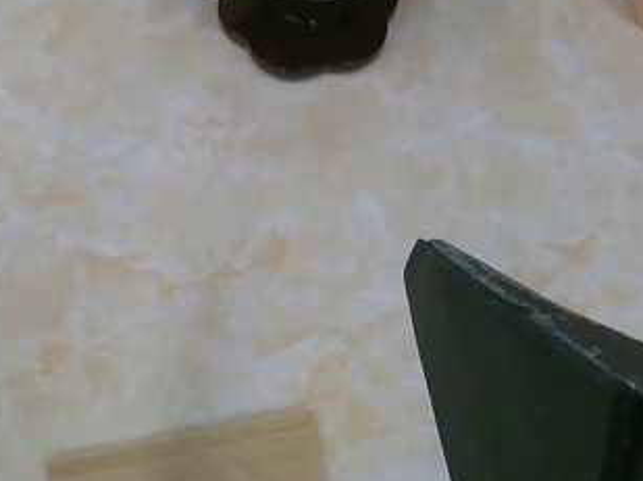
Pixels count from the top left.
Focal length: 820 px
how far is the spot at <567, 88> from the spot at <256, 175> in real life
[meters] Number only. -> 0.167
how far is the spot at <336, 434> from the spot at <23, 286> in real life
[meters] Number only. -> 0.157
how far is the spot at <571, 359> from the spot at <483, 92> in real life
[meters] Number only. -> 0.350
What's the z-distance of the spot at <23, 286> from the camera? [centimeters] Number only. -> 37.3
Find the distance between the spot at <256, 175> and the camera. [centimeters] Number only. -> 40.5
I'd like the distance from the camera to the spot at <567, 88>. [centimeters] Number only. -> 43.7
